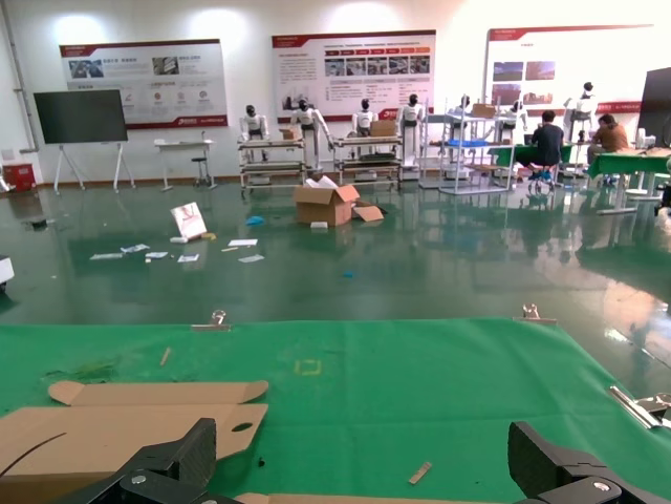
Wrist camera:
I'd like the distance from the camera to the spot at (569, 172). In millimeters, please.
6566
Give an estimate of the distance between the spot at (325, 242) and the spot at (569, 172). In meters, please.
4.718
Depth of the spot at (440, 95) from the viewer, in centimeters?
642.8
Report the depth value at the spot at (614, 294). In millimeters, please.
2959
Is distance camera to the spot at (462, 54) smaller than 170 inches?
no
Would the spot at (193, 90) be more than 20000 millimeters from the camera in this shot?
no
